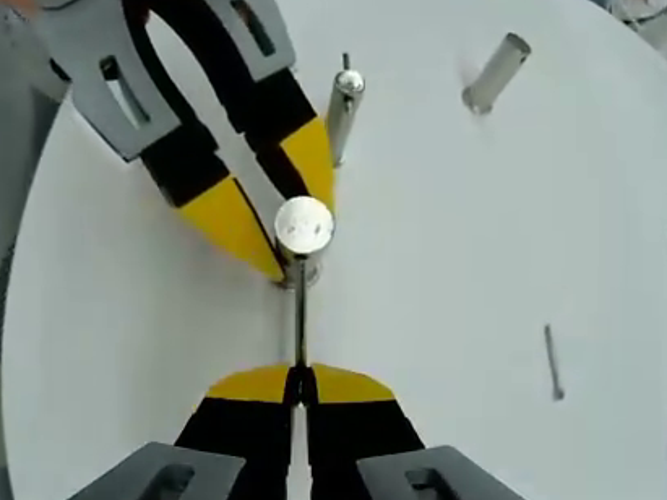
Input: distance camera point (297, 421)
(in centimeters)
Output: The depth is 15.1 centimeters.
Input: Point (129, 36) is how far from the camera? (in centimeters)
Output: It's about 7.7 centimeters away.
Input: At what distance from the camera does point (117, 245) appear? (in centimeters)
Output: Approximately 15.6 centimeters.
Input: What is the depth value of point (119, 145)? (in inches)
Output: The camera is 3.3 inches from point (119, 145).
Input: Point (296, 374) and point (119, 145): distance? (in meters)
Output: They're about 0.094 meters apart.
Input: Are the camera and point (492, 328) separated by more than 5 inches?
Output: yes
